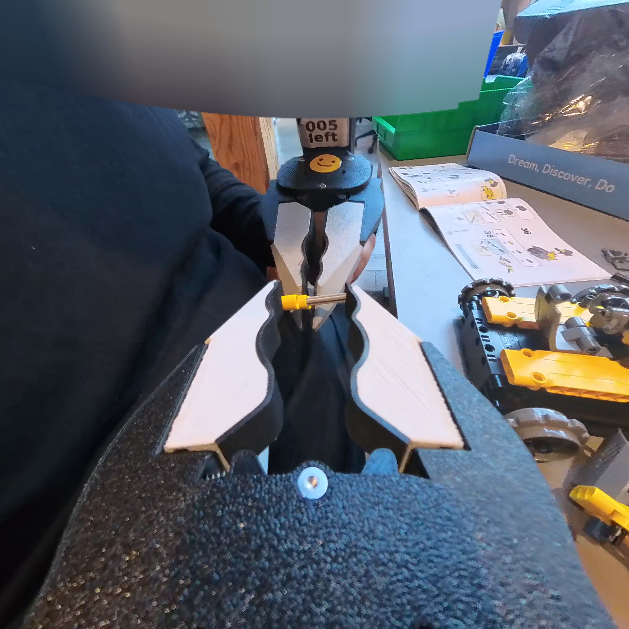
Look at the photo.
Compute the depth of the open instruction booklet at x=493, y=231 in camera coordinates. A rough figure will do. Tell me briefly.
It's 32 centimeters away.
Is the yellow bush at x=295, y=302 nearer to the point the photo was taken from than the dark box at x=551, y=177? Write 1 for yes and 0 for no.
1
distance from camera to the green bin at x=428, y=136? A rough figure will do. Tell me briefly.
About 52 centimeters.
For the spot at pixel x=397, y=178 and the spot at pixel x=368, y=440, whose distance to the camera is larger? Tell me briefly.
The spot at pixel x=397, y=178 is more distant.
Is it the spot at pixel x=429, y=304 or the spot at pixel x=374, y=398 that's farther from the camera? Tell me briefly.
The spot at pixel x=429, y=304 is further.
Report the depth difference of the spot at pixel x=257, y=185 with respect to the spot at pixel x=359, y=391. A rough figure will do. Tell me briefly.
The spot at pixel x=257, y=185 sits 86 centimeters further back.
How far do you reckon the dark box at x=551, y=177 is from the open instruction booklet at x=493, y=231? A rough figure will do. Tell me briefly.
Estimated: 17 centimeters.
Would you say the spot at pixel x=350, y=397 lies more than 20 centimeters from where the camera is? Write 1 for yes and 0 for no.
0
